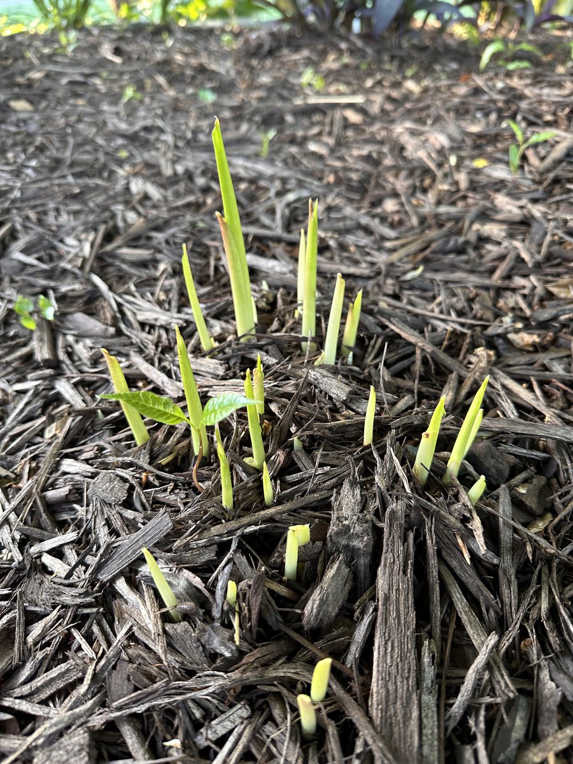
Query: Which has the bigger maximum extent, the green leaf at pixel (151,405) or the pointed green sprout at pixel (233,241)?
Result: The pointed green sprout, by longest dimension.
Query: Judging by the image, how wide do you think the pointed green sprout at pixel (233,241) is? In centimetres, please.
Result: 1.2cm or so.
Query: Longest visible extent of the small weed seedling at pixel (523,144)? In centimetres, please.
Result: My estimate is 5.0cm.
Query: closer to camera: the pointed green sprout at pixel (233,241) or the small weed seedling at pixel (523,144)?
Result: The closer one is the pointed green sprout.
